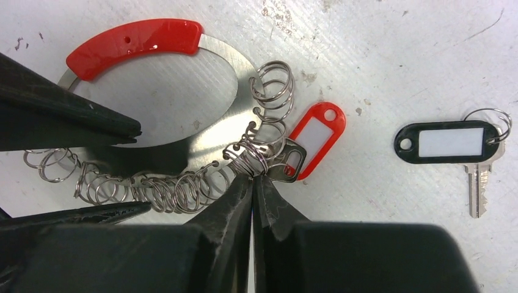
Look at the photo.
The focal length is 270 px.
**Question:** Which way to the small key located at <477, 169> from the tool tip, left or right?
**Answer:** right

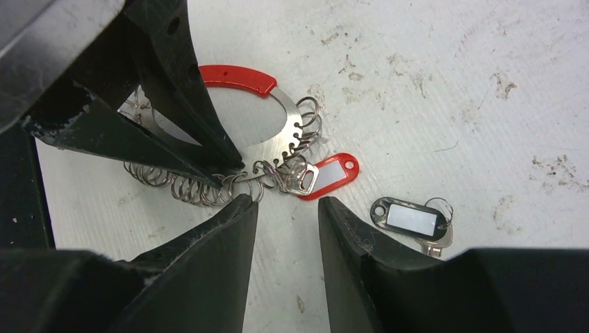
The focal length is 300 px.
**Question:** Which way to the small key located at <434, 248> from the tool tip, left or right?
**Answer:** right

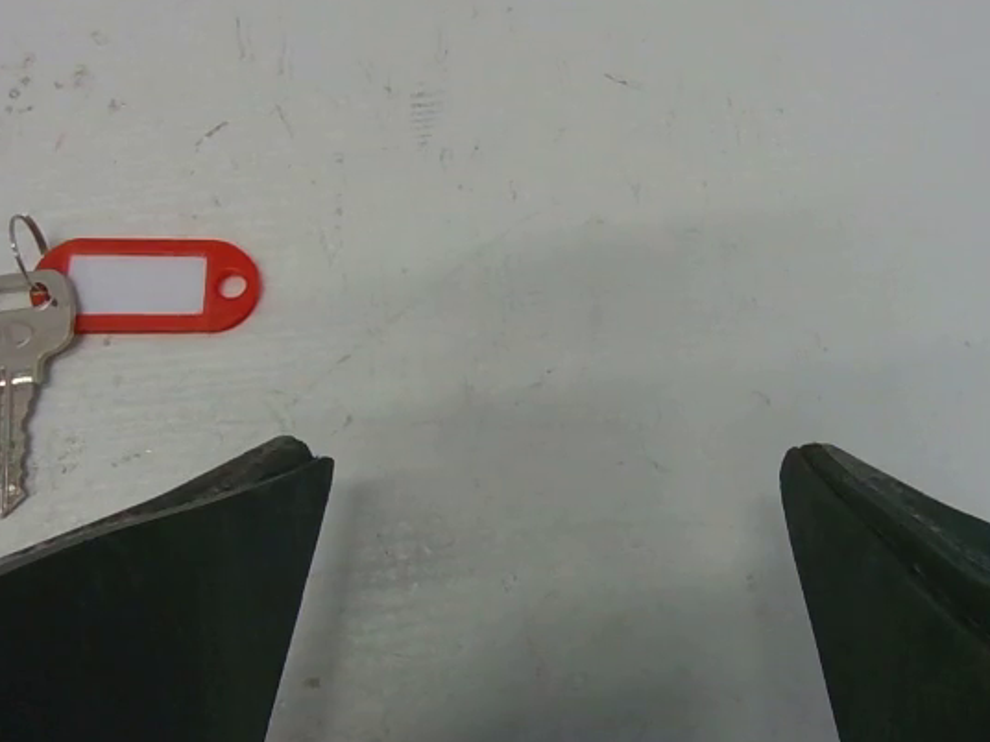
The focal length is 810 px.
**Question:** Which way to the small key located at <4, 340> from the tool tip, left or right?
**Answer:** left

